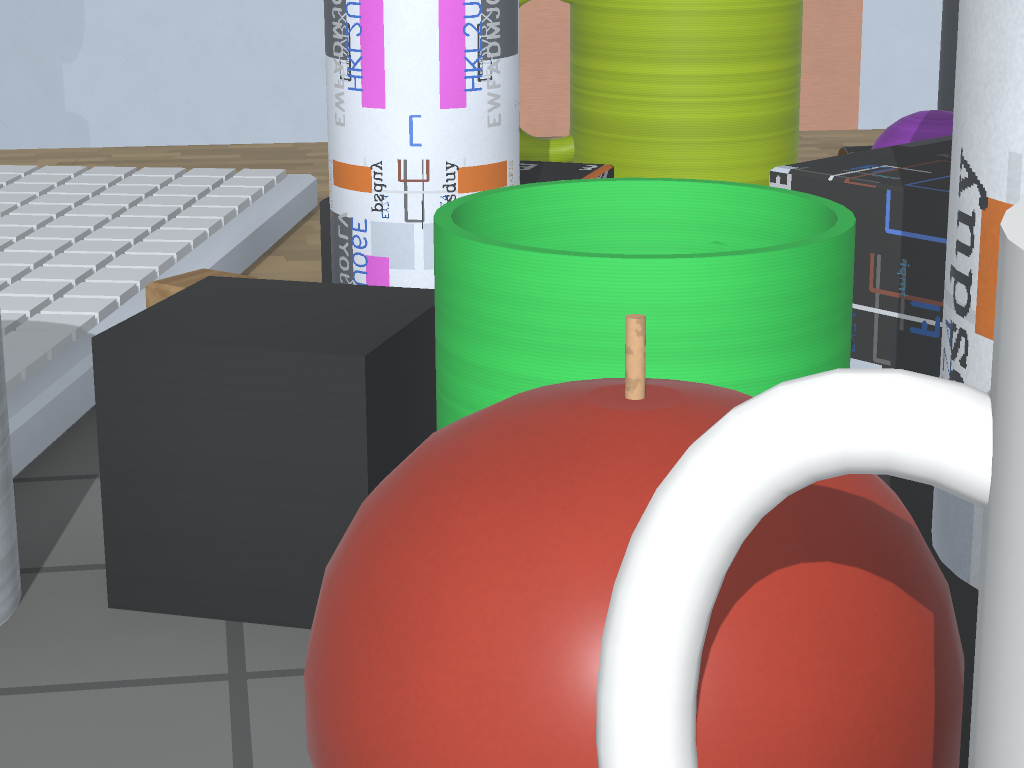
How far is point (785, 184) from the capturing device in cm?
42.6

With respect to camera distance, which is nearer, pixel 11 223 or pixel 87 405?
pixel 87 405

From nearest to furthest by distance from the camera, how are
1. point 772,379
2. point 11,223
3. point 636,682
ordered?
point 636,682
point 772,379
point 11,223

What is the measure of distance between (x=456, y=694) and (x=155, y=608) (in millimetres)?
174

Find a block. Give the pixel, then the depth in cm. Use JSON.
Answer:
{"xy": [252, 438], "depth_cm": 37.6}

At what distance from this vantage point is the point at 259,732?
0.34 m

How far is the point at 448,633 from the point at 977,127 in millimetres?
107

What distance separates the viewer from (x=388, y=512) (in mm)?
249

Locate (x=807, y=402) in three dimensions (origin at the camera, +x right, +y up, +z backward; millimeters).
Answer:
(27, -2, -191)

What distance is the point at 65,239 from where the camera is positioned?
0.65 m

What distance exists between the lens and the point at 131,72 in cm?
391.5

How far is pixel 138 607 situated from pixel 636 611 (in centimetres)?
21.1

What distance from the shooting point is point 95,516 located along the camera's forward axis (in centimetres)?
44.5

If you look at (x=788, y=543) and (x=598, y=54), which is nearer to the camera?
(x=788, y=543)

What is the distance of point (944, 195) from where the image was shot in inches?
15.66

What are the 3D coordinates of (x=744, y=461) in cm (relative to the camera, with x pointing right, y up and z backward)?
(2.2, -0.7, -19.3)

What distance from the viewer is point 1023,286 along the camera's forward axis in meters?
0.18
